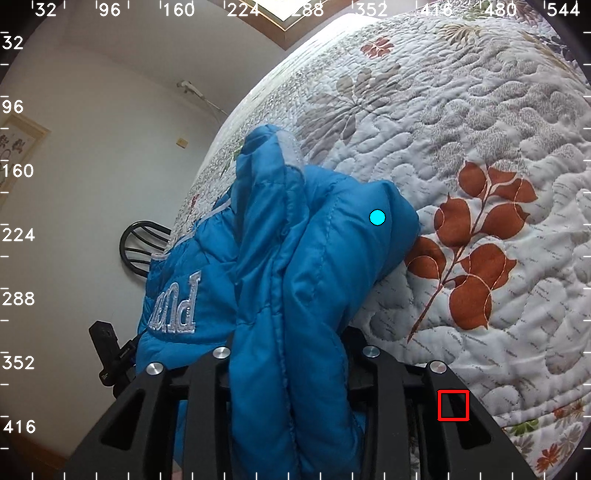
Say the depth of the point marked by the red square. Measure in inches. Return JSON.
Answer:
{"answer_in": 1.9}
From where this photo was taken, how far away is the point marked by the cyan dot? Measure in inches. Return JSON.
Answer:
{"answer_in": 3.1}
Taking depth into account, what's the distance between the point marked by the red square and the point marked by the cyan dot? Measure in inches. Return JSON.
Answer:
{"answer_in": 2.9}
